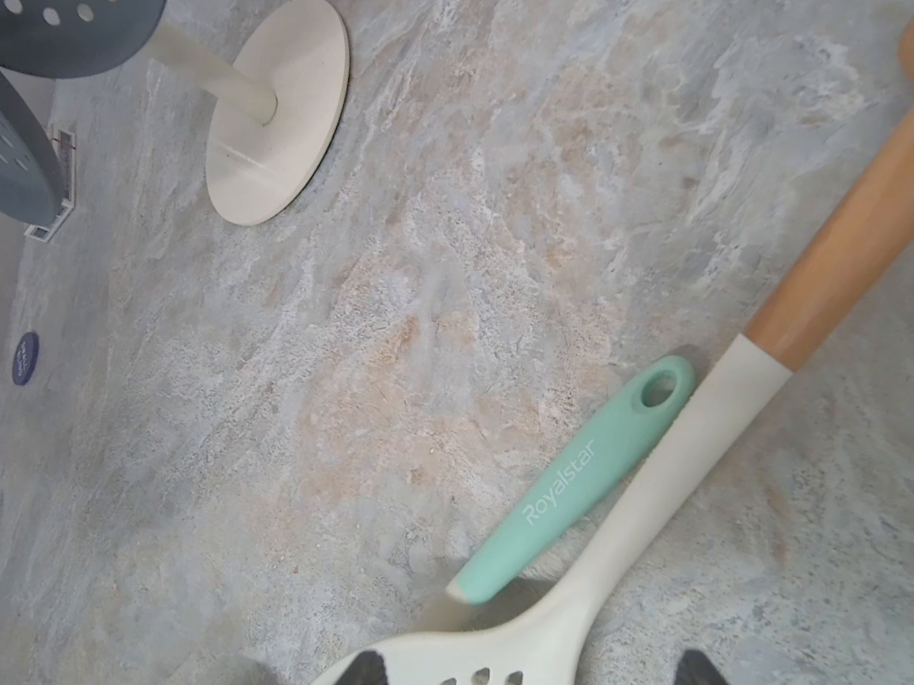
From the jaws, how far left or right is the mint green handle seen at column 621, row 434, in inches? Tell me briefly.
Something like 1.3 inches right.
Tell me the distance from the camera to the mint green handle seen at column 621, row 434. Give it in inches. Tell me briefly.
Close to 7.4 inches.
